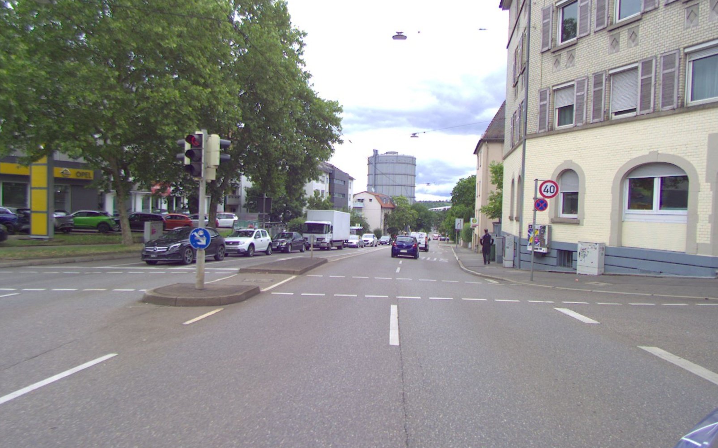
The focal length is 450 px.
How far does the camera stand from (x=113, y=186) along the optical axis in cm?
2299

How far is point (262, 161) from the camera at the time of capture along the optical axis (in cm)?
3594

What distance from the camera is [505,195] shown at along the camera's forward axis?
25535mm

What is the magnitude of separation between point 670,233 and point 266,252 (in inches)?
760

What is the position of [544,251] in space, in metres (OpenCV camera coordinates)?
(7.05, 1.00, 17.41)

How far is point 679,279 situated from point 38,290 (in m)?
16.0

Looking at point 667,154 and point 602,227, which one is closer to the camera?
point 667,154

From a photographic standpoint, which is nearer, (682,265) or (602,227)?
(682,265)

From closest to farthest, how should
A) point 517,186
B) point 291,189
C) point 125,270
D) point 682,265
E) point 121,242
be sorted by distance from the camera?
point 682,265 → point 125,270 → point 517,186 → point 121,242 → point 291,189

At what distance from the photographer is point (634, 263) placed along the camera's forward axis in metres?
14.5

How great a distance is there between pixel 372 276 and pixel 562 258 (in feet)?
26.0

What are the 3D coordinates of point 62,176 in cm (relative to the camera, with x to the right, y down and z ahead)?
(-2291, -352, 3329)

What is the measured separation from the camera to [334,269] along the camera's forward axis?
52.4 ft

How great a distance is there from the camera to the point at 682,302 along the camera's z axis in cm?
976

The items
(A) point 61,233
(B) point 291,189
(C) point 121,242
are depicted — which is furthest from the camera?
(B) point 291,189

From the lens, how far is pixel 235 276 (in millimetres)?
12917

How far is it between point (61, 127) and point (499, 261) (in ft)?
72.6

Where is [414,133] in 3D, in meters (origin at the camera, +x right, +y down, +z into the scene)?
(3.34, -5.31, 27.27)

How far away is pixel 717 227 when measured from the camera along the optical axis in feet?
41.1

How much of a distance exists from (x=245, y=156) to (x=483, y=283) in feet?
65.5

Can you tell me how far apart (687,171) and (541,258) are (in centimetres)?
577

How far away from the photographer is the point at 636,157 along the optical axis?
14.5m

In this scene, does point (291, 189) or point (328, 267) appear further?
point (291, 189)
